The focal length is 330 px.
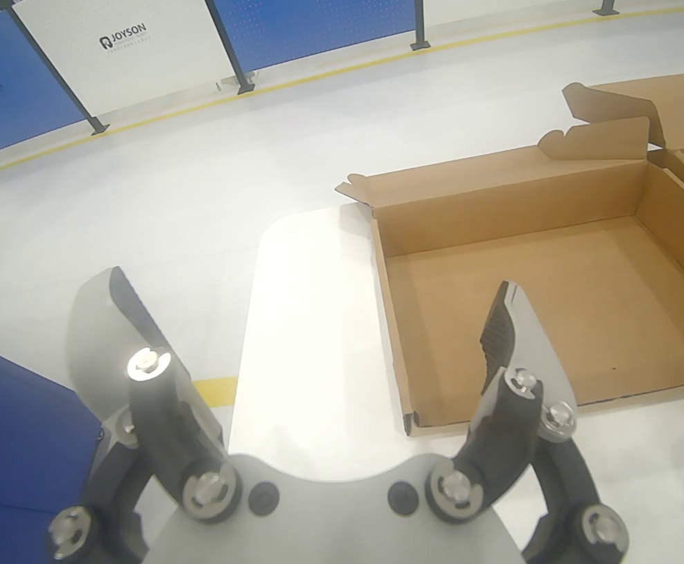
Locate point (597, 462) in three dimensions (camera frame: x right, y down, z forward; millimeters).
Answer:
(199, 141, 248)

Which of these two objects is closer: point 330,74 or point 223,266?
point 223,266

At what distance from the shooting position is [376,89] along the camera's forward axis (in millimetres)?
2327

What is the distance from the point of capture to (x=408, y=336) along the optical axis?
1.126 ft

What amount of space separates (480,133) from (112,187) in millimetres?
2493

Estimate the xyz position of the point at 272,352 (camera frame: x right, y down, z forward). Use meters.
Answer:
(-0.077, 0.079, 0.367)

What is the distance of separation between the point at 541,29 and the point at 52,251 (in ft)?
12.660

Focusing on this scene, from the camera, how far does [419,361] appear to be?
32.5 centimetres

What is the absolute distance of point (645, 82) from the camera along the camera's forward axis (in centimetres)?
49.2

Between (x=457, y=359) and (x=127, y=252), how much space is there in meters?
1.988

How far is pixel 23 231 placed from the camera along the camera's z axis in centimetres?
221.8

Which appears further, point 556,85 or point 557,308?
point 556,85

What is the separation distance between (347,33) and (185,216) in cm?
205.5

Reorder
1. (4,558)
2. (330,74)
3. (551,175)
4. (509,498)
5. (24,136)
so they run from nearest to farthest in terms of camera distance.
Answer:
(509,498)
(551,175)
(4,558)
(330,74)
(24,136)

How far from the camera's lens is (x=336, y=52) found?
2766 millimetres

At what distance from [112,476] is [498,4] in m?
3.505

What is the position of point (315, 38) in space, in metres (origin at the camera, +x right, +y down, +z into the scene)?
(-0.222, -2.030, 2.617)

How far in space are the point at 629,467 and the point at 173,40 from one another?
11.644 feet

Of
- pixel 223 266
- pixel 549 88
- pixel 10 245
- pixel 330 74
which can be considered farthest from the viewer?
pixel 330 74

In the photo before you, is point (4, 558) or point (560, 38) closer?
point (4, 558)

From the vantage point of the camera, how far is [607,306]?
317mm

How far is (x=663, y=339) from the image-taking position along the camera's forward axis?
11.28 inches

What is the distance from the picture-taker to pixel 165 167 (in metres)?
2.309
